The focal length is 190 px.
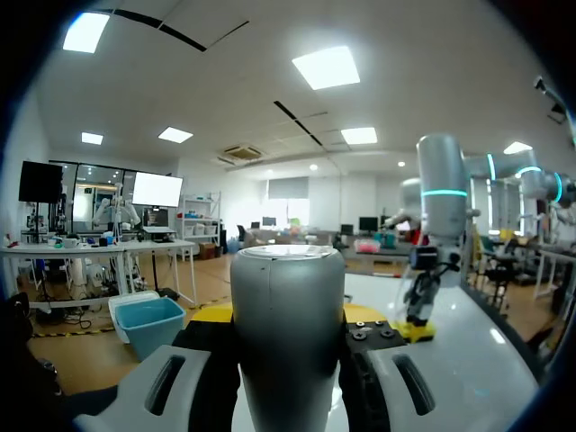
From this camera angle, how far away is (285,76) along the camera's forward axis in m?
1.74

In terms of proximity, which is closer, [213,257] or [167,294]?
[167,294]

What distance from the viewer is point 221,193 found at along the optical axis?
5.09 m

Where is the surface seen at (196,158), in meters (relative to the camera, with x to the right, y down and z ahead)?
(-2.519, -1.682, 4.359)

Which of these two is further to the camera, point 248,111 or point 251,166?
point 251,166

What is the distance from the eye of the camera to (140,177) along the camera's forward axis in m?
1.51

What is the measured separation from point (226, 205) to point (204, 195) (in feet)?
2.39

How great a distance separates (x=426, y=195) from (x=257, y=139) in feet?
12.21

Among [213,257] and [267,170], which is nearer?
[213,257]

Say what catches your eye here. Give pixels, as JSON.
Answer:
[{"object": "inspection probe", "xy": [288, 298]}]

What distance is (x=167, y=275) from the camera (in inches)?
103.45

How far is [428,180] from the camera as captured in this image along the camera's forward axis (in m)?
0.27

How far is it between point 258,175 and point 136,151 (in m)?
3.62

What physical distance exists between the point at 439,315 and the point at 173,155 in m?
5.26

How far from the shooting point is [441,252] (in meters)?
0.26

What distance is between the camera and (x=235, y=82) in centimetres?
177.9

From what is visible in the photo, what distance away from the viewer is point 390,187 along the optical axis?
14.284 ft

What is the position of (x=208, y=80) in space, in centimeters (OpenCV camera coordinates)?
(-101.9, -172.3, 166.0)
